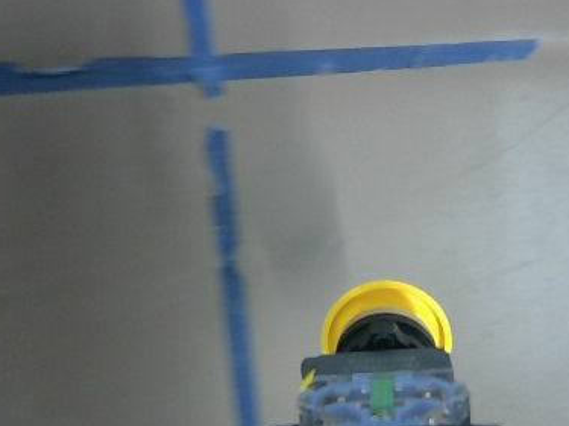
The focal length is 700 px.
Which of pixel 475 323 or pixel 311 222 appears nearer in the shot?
pixel 311 222

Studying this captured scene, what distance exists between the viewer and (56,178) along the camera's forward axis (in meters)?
0.230

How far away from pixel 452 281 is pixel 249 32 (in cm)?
15.3

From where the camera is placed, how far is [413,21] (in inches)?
12.36

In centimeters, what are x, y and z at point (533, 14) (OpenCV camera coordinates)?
(13.1, -10.5, 36.1)

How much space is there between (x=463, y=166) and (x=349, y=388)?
0.660 feet

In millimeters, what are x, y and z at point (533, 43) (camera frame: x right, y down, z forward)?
(131, -90, 362)

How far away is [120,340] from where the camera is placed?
244mm

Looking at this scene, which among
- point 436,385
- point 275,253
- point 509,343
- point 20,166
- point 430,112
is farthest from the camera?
point 509,343

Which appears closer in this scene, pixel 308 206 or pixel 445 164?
pixel 308 206

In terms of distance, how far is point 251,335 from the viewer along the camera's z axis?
0.272 metres

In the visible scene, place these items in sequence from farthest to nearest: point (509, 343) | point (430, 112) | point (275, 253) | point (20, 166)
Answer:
point (509, 343)
point (430, 112)
point (275, 253)
point (20, 166)

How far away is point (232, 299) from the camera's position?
0.876ft

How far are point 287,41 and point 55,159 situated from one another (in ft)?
0.333

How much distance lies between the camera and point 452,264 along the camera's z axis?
0.332 m

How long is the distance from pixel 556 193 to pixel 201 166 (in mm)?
215

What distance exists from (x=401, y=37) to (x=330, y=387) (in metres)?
0.196

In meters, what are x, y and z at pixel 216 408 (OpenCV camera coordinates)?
(-0.025, 0.073, 0.264)

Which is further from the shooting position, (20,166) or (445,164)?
(445,164)

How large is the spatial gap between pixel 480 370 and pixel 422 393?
207 mm

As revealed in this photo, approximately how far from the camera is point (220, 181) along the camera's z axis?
0.861 ft

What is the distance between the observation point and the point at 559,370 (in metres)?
0.383

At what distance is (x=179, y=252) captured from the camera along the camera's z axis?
255 mm
